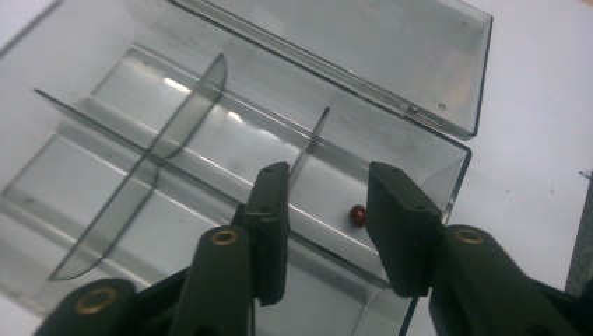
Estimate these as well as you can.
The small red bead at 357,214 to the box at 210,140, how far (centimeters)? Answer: They're about 8 centimeters apart.
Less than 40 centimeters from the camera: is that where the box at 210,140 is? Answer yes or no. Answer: yes
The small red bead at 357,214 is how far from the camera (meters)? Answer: Roughly 0.15 meters.
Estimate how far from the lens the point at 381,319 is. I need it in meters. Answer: About 0.14 meters.
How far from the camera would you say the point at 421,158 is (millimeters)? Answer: 147 millimeters, roughly.
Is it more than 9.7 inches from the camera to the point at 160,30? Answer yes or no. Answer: no
